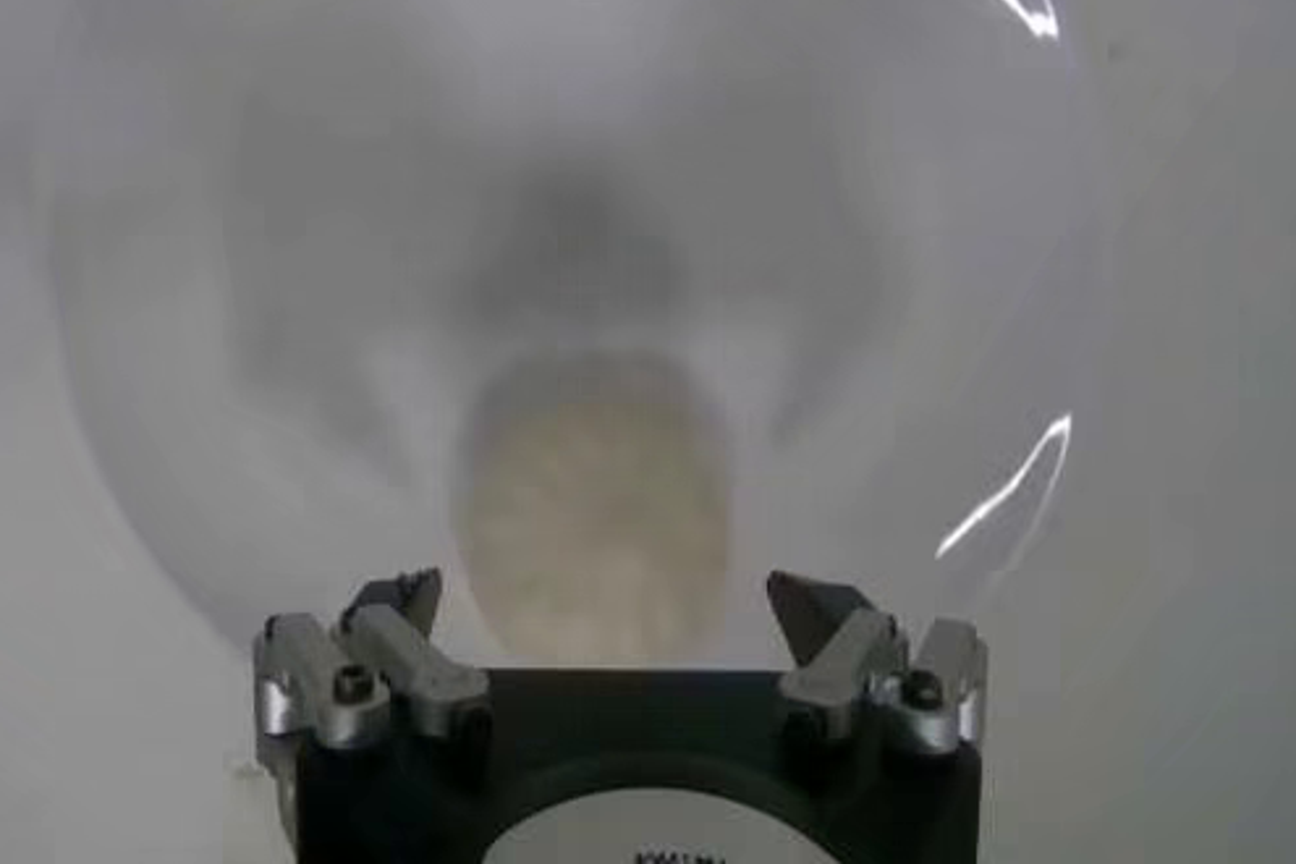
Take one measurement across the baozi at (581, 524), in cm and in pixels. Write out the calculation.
True size ~ 8.4 cm
Edges: (462, 524), (726, 524)
Size in pixels = 726 - 462 = 264 px
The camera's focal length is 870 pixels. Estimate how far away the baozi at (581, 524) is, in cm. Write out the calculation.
Distance = focal length * true size / size in pixels = 870 * 8.4 / 264 = 27.7 cm
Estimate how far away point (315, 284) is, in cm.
26.0
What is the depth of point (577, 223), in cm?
27.3
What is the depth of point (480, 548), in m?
0.27
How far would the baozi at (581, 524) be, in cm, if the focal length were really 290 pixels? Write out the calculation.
Distance = focal length * true size / size in pixels = 290 * 8.4 / 264 = 9.2 cm
